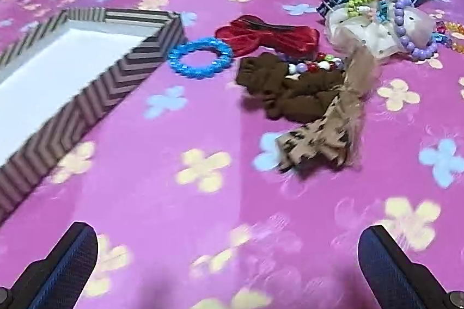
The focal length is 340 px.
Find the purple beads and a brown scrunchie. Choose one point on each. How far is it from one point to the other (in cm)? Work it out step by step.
Purple beads: pixel (414, 40), depth ≈ 27.0 cm
Brown scrunchie: pixel (286, 89), depth ≈ 24.4 cm
Offset in the image plane ≈ 14.3 cm
Depth offset = 27.0 - 24.4 = 2.6 cm
Straight-line distance = √(offset in the image plane² + depth offset²) = √(14.3² + 2.6²) = 14.5 cm
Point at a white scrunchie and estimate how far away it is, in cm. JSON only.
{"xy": [368, 33], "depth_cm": 28.2}
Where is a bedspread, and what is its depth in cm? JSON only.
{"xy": [176, 111], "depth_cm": 27.4}
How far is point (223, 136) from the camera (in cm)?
24.6
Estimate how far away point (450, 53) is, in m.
0.28
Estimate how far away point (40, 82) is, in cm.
35.2
